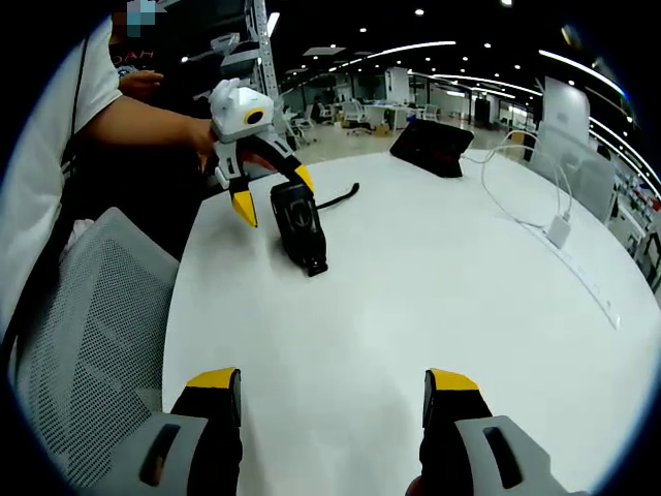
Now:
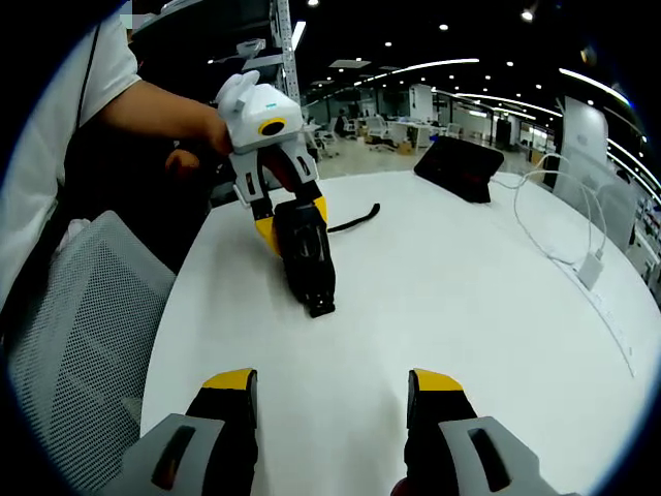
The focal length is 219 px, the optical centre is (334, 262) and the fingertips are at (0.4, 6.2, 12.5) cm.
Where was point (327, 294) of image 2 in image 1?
[320, 256]
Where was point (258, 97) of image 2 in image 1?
[243, 94]
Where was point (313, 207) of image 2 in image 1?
[304, 186]
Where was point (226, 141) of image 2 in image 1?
[212, 135]
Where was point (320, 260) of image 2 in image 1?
[312, 229]
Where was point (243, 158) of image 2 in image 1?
[225, 147]
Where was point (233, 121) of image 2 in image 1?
[223, 115]
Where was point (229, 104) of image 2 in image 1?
[220, 102]
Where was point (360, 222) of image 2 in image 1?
[342, 200]
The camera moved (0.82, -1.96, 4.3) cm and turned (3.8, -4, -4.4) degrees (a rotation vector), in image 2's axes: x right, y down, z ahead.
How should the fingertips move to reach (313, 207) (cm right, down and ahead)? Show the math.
Same point in image 1: (304, 186)
Lens distortion: too large to triangulate
Estimated depth ~ 20.0 cm
Right of the camera ~ -2.0 cm
Down from the camera ~ -5.2 cm
Offset = (right, down, depth) - fingertips = (-2.0, -5.2, 20.0) - (0.4, 6.2, 12.5) = (-2.4, -11.4, 7.5) cm
Would closing now pinch that exact spot? no
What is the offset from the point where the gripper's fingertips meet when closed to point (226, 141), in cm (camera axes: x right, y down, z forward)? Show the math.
Same point in image 1: (212, 135)
Lens distortion: too large to triangulate
Estimated depth ~ 20.8 cm
Right of the camera ~ -12.8 cm
Down from the camera ~ -14.5 cm
Offset = (right, down, depth) - fingertips = (-12.8, -14.5, 20.8) - (0.4, 6.2, 12.5) = (-13.2, -20.7, 8.3) cm
Would closing now pinch that exact spot? no
